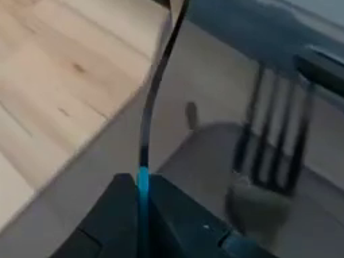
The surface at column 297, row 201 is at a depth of 20 centimeters.
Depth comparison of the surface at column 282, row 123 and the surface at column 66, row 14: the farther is the surface at column 66, row 14.
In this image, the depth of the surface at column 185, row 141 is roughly 22 centimeters.
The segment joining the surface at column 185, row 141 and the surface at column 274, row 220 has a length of 6 centimeters.
